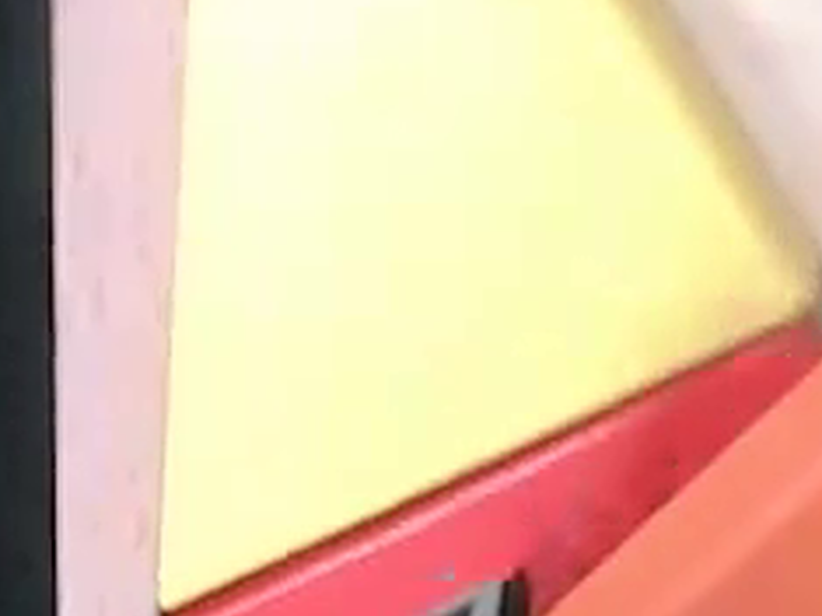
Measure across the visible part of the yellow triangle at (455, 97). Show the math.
True size ≈ 4.1 cm
Edge pixels: (185, 85), (723, 109)
Size in the image = √((723 - 185)² + (109 - 85)²) = 539 px
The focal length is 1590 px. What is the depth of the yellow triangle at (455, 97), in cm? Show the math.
Depth = focal length × true size / size in the image = 1590 × 4.1 / 539 = 12.1 cm
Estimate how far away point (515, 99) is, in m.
0.117
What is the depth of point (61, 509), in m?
0.145
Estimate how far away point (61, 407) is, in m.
0.139
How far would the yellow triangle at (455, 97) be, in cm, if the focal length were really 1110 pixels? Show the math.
Depth = focal length × true size / size in the image = 1110 × 4.1 / 539 = 8.4 cm
